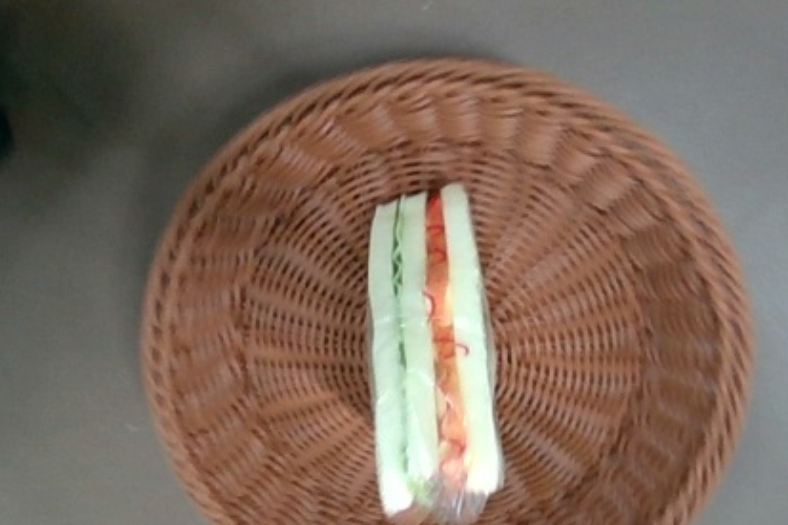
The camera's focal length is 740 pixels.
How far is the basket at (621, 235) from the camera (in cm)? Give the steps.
Physical size ≈ 29.5 cm
Edges: (161, 432), (735, 259)
Size in the image = sqrt((735 - 161)^2 + (432 - 259)^2) = 600 px
Distance from the camera = focal length * physical size / size in the image = 740 * 29.5 / 600 = 36.4 cm
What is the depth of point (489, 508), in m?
0.427
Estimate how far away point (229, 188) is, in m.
0.356
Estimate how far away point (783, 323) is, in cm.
39.9
